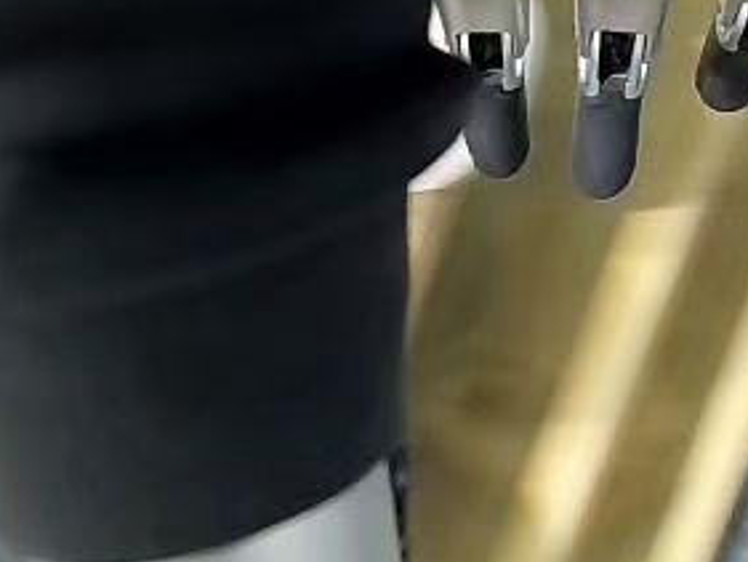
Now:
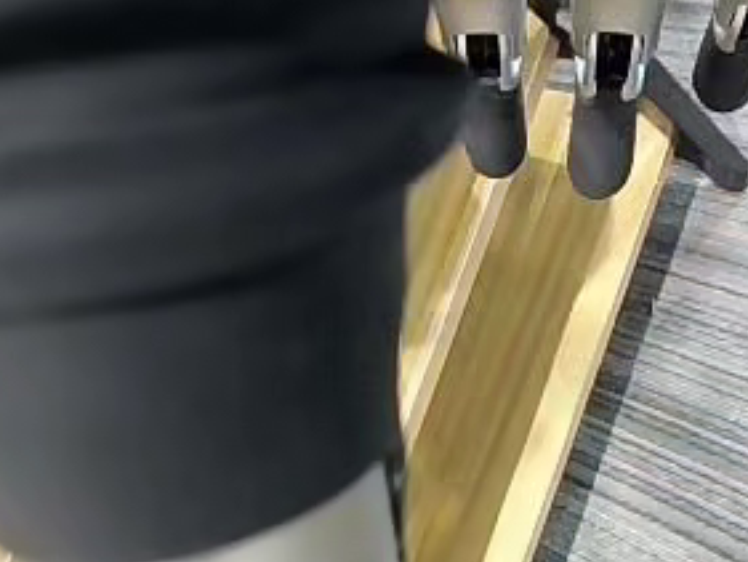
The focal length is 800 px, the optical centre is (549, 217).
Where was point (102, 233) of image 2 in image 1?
on the gripper
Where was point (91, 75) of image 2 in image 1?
on the gripper
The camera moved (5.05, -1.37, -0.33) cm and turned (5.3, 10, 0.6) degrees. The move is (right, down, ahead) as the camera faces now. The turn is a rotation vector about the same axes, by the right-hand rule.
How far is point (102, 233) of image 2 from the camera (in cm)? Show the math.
In image 1: it moves with the camera, so can't triangulate
Depth by eye ~ 4.5 cm
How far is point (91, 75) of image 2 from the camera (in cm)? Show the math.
In image 1: it moves with the camera, so can't triangulate
Depth by eye ~ 4.3 cm
